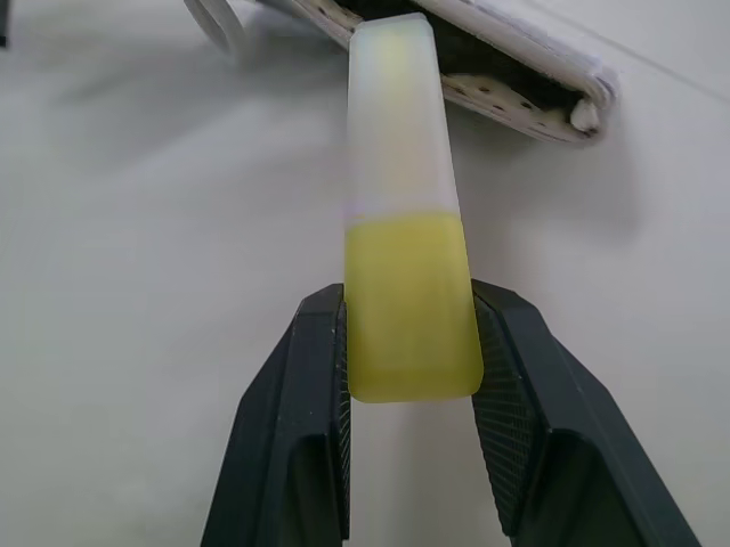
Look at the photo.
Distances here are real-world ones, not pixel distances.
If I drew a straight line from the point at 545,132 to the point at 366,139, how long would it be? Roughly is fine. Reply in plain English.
It comes to 3 inches.
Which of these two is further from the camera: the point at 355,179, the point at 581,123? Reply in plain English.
The point at 581,123 is the more distant one.
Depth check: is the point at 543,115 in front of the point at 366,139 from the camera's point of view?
Nope
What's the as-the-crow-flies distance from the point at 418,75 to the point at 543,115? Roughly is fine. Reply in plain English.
Best guess: 2 inches.
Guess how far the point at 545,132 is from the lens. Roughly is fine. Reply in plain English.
About 6 inches.
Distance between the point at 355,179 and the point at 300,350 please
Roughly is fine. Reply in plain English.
Straight line: 2 inches.
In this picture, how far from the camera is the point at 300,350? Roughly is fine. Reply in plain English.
It's about 3 inches away.
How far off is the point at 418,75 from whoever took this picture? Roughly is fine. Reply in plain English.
I'd estimate 5 inches.
